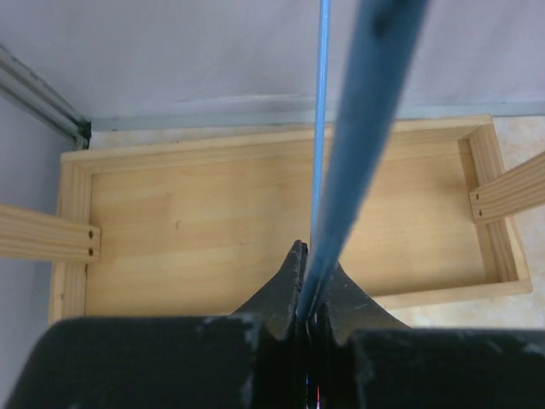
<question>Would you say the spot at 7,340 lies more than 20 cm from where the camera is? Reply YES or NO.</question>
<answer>YES</answer>
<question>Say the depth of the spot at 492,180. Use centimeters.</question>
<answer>about 42.5 cm</answer>
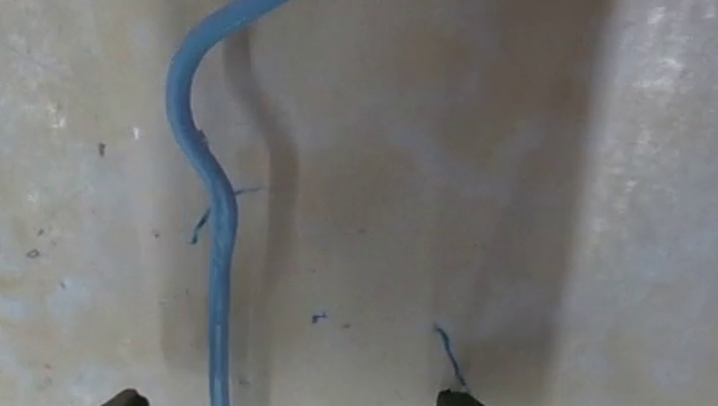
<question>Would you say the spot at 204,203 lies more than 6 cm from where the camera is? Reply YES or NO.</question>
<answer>YES</answer>
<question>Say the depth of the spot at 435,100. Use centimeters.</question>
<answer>about 12.6 cm</answer>
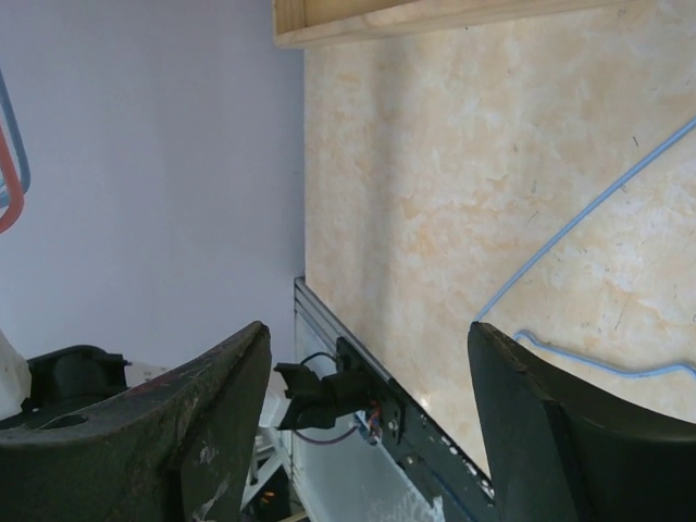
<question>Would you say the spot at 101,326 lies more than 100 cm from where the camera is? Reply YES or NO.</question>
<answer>NO</answer>
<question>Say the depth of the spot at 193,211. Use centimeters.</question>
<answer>about 81.8 cm</answer>
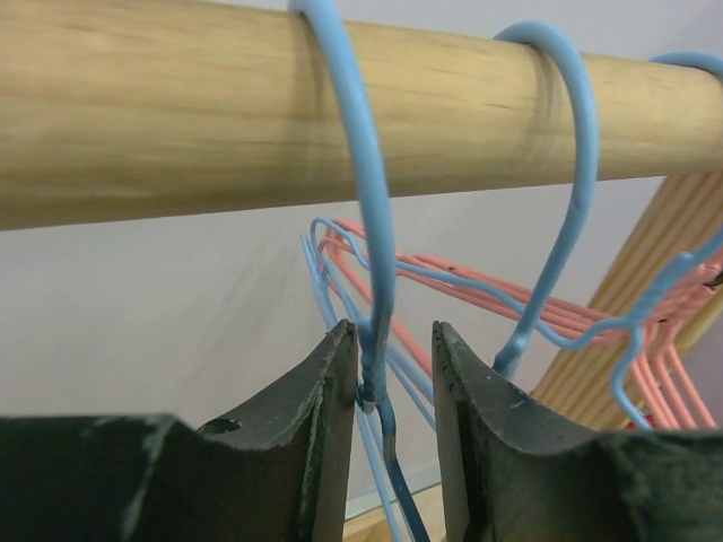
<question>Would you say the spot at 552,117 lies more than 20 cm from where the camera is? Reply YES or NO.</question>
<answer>NO</answer>
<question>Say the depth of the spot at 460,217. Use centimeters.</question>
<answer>about 45.3 cm</answer>
